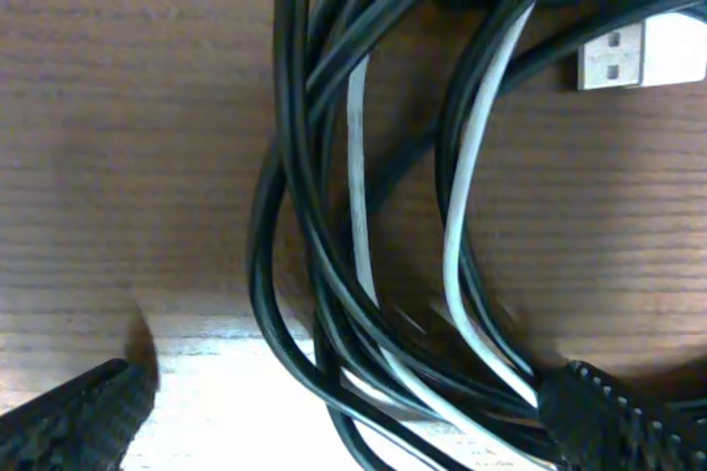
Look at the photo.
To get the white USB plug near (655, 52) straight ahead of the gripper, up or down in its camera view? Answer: up
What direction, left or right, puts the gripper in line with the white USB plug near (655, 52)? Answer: right
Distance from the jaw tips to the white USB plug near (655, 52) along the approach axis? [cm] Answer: 2.0 cm
